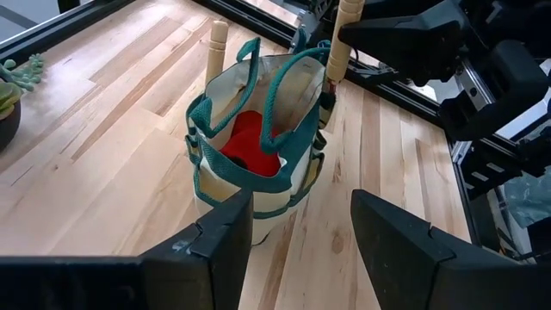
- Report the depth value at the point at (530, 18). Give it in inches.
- 7.9 inches.
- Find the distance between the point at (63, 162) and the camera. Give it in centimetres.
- 30.3 centimetres.
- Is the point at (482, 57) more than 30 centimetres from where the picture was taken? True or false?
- False.
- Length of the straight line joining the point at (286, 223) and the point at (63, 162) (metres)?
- 0.267 metres.
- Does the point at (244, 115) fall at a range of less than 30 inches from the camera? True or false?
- True.
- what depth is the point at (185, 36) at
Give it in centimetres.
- 51.9 centimetres.
